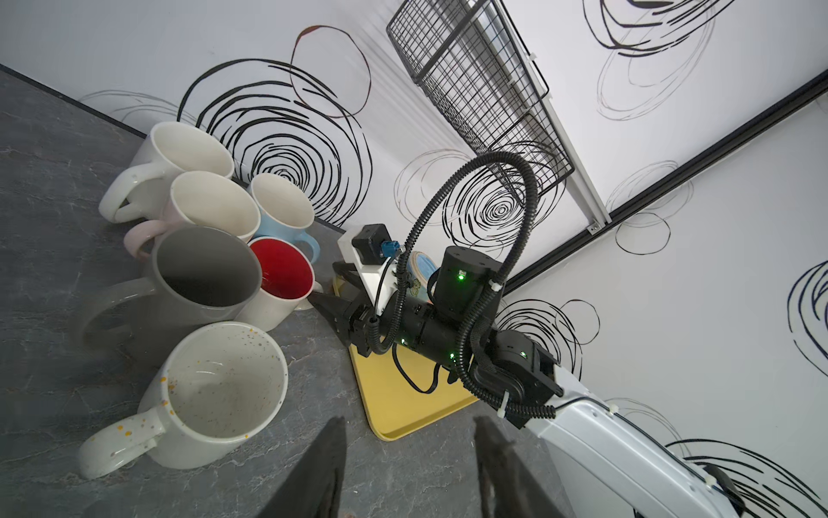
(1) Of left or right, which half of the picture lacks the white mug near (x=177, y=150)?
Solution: Right
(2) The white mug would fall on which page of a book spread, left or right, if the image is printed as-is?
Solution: Left
